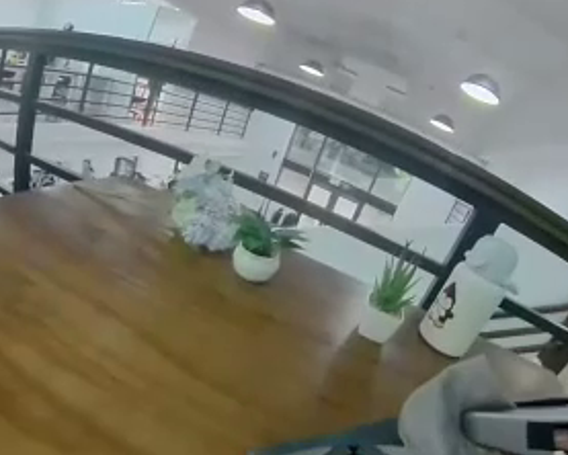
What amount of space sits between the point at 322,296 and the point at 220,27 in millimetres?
5766

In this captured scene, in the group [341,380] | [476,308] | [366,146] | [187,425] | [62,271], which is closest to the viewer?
[187,425]

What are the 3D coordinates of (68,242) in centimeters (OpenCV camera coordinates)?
(-26.9, 0.9, 36.9)

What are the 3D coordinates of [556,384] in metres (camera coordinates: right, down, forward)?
(0.501, 0.273, 0.386)

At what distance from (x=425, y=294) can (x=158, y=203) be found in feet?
1.92

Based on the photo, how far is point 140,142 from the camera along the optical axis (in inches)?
31.85

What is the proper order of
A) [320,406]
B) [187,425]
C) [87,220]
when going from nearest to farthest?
[187,425], [320,406], [87,220]

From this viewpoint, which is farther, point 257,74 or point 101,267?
point 257,74

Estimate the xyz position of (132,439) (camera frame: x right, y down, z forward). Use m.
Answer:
(-0.107, 0.132, 0.170)

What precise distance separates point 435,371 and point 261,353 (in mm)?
229

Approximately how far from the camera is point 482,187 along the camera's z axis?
550mm

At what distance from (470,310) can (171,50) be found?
2.695 ft

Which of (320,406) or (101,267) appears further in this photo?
(101,267)

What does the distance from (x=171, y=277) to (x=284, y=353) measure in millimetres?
164

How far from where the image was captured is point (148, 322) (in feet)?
0.93

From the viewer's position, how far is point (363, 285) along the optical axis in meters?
0.52

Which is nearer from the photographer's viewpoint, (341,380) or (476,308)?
(341,380)

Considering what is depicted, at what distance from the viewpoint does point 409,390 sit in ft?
0.94

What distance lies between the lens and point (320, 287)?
0.46m

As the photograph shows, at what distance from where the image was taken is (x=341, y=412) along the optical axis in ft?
0.78

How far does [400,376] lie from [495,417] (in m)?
0.16

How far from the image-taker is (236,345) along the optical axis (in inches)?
11.39

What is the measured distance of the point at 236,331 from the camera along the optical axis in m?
0.31
